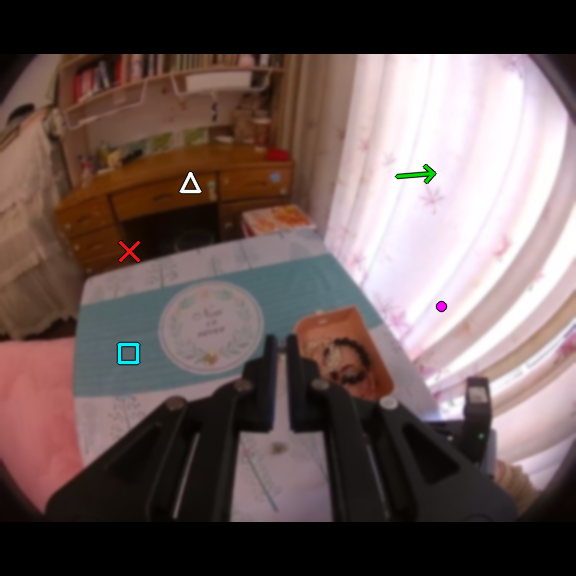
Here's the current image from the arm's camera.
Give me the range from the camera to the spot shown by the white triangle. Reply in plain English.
30.9 inches from the camera.

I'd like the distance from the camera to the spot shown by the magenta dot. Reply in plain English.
That's 15.0 inches.

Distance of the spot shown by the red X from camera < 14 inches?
No

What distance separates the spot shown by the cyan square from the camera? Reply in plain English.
It's 12.6 inches away.

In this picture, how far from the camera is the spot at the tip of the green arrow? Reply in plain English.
It's 12.9 inches away.

